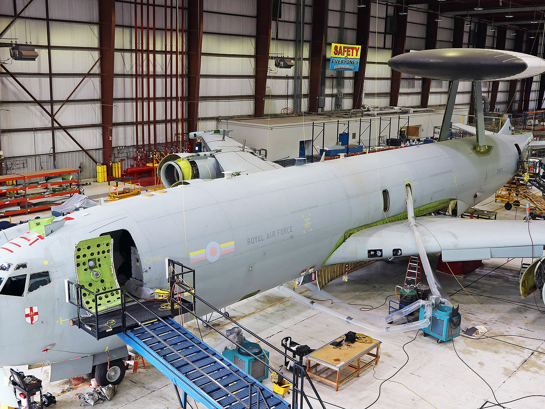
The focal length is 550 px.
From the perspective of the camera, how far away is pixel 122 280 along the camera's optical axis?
13472 millimetres

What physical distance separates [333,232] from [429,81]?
2049 inches

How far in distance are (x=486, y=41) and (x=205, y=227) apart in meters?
70.0

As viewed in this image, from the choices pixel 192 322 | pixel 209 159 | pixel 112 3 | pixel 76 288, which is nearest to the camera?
pixel 76 288

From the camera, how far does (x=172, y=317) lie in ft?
39.4

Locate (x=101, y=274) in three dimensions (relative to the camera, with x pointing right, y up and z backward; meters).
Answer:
(-3.73, -1.54, -12.19)

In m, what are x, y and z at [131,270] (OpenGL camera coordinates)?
(-3.29, -1.54, -13.04)

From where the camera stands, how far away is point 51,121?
112 feet

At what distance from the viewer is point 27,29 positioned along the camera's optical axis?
105 ft

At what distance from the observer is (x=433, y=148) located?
22434mm

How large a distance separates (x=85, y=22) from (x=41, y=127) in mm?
7067

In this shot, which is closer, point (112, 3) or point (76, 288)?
point (76, 288)

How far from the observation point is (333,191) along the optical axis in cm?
1708

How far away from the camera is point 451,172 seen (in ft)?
71.2

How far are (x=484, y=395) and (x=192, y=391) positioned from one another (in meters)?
7.49

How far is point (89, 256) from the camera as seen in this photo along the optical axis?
39.7 feet

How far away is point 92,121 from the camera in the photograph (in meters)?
36.2

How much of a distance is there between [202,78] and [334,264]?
27.1 metres

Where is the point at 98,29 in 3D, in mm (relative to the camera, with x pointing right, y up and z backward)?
(-10935, 10999, -35115)

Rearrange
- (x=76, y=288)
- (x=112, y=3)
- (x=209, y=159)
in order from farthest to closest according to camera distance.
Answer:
(x=112, y=3) → (x=209, y=159) → (x=76, y=288)

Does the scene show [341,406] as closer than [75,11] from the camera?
Yes

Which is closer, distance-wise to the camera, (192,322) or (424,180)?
(192,322)

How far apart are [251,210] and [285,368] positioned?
13.9ft
